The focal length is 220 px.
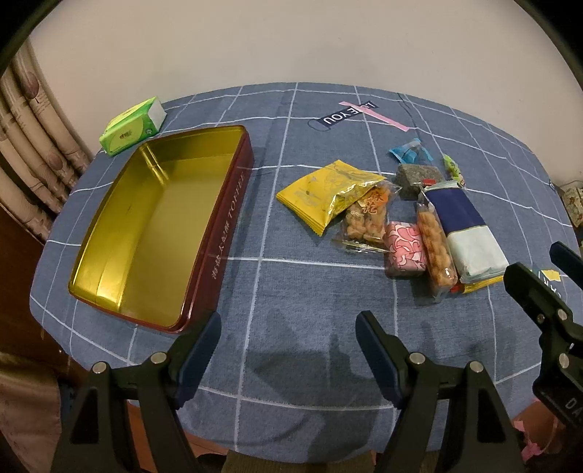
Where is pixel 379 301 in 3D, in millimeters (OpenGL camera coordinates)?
(79, -43, -178)

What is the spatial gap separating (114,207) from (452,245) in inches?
14.96

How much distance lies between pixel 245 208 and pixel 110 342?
21.6 centimetres

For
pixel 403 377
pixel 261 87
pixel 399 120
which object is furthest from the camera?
pixel 261 87

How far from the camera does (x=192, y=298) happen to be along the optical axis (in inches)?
5.77

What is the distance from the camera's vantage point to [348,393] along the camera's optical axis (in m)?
0.14

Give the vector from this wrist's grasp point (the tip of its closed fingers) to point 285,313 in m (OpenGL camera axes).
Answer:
(-0.002, -0.017, -0.050)

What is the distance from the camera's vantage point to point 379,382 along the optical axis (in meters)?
0.07

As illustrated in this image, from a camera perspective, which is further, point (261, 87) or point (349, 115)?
point (261, 87)

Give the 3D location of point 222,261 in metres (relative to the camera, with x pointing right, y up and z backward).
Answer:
(-0.058, -0.009, -0.195)

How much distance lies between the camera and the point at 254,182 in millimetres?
252

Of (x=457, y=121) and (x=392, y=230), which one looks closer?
(x=392, y=230)

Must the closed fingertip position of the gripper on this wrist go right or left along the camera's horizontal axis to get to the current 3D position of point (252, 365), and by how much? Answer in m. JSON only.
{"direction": "left", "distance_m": 0.028}

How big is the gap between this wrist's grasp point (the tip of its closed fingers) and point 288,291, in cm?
5.9

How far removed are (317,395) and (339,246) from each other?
133 mm

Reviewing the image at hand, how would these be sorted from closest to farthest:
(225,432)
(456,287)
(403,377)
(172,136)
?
(403,377), (225,432), (456,287), (172,136)

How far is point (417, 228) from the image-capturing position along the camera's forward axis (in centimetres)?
18.2

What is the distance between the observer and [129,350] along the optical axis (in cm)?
16.8

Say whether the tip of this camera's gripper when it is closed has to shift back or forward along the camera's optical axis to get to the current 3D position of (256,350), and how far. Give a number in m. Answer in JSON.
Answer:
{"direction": "forward", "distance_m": 0.037}

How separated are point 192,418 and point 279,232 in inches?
7.61

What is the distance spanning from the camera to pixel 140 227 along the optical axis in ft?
0.77

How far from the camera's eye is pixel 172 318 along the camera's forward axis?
18.3cm

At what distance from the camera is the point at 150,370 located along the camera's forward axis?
2.40 inches

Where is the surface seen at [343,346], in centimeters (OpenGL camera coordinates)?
(4.5, -7.7, -16.4)

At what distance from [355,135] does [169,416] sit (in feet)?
1.14

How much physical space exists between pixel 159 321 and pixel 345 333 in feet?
0.56
